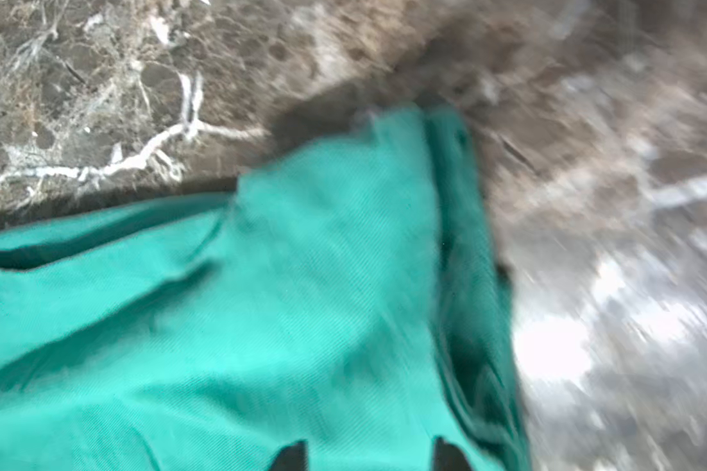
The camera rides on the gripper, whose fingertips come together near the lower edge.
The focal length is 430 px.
<question>Could you tell me how far to the left or right the teal cloth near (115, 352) is from the fingers?</question>
<answer>13.9 centimetres left, roughly.</answer>
<question>Estimate how much forward motion is left before the fingertips come level with the teal cloth.</question>
<answer>11.8 centimetres forward.</answer>
